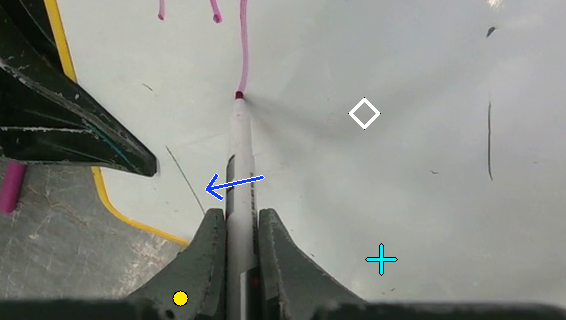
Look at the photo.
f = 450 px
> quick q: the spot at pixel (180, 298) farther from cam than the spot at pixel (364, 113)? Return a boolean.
False
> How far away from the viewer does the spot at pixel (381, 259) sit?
22.5 cm.
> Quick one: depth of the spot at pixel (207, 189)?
23.1 cm.
